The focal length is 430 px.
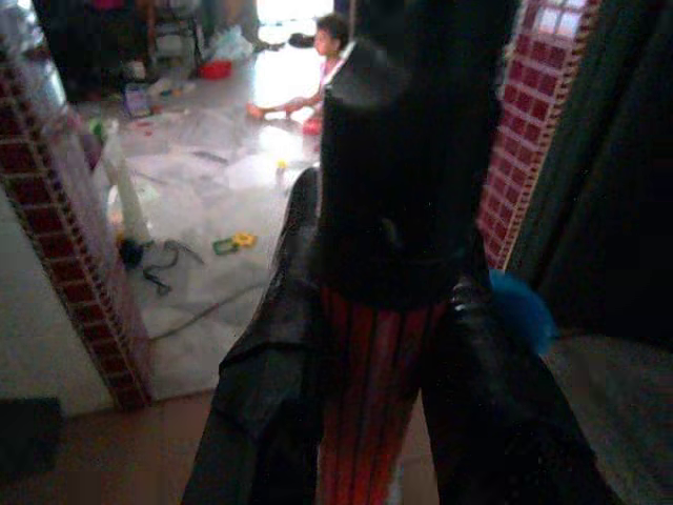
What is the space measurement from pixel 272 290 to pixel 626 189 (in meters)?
1.016

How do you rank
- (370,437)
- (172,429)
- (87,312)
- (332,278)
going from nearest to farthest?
(332,278) < (370,437) < (87,312) < (172,429)

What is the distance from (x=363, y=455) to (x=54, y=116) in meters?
0.725

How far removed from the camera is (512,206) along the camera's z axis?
3.170 feet

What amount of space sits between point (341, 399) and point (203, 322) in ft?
3.627

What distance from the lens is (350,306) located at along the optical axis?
6.5cm

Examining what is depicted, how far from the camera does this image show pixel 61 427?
87.1 cm

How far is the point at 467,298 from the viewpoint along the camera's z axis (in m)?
0.071

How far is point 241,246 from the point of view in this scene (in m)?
1.371

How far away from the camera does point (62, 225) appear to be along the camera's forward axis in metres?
0.635

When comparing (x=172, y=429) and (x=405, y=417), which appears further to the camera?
(x=172, y=429)

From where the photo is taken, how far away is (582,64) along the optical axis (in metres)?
0.750

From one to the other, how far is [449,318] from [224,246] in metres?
1.354

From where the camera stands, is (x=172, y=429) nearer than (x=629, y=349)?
Yes

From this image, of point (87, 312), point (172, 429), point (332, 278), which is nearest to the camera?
point (332, 278)

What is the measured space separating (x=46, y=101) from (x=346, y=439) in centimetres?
71.3

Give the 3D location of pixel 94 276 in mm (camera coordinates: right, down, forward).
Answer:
(-408, 41, 708)

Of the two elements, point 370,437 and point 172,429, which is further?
point 172,429

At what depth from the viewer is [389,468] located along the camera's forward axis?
0.099 meters

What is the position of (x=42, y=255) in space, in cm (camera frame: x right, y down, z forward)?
(-45.7, 0.6, 65.5)

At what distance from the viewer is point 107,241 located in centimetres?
79.7

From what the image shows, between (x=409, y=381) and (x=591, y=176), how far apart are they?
0.974m

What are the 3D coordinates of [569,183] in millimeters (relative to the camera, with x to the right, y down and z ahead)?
(486, -144, 916)
